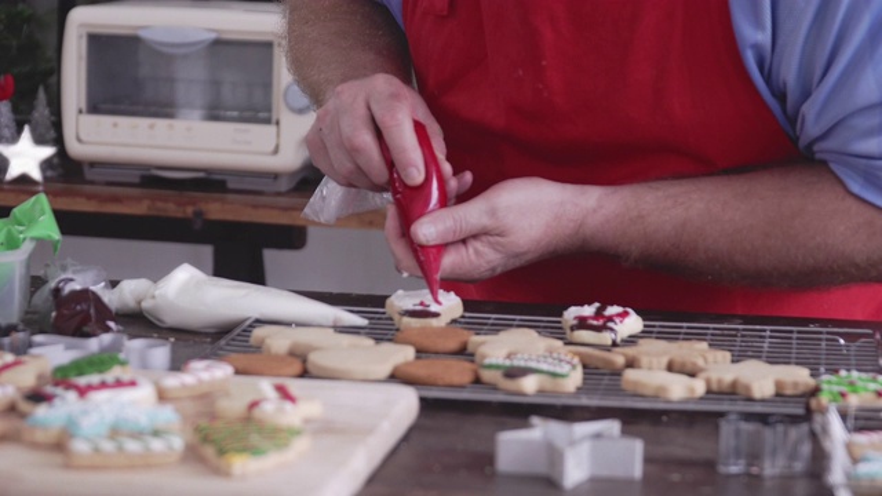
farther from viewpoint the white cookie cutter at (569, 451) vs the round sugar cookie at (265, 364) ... The round sugar cookie.
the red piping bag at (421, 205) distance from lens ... 1.55 m.
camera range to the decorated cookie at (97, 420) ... 1.26 m.
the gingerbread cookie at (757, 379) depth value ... 1.41 m.
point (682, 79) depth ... 1.70 m.
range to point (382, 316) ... 1.64 m.
